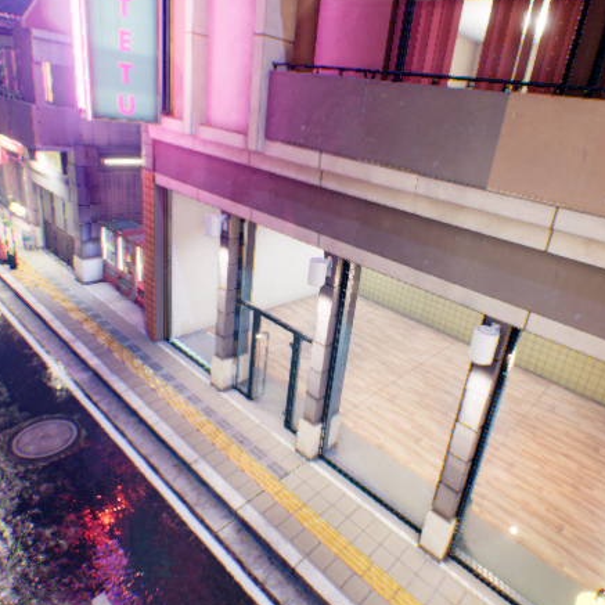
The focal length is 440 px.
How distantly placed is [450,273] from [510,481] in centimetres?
545

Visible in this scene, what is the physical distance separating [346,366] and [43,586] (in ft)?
24.8

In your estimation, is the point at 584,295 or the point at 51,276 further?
the point at 51,276

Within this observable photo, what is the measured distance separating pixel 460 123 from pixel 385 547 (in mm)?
6511

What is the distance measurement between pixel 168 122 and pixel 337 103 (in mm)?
4639

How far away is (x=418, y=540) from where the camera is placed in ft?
24.4

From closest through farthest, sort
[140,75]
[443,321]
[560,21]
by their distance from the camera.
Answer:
[560,21] < [140,75] < [443,321]

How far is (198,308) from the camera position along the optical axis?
1297 cm

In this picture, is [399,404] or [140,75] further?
[399,404]

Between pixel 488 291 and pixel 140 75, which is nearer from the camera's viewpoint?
pixel 488 291

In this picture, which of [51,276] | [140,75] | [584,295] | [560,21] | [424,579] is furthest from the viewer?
[51,276]

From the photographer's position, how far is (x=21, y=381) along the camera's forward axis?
10.8 meters

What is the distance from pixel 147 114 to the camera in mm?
8992

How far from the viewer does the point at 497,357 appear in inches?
221

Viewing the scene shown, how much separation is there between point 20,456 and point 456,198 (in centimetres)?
883

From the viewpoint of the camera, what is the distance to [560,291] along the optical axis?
4840 mm

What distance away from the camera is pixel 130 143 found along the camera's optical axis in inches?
574

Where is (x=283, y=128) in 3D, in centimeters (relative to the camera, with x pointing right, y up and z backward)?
(-28, 283, -707)

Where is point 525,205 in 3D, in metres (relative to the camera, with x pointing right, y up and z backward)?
(2.52, 1.09, -4.70)

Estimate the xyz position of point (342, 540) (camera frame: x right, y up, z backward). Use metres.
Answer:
(0.70, -3.83, -7.37)

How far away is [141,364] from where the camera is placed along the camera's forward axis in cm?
1139

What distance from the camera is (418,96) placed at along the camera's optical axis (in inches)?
208

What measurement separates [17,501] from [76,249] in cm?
915
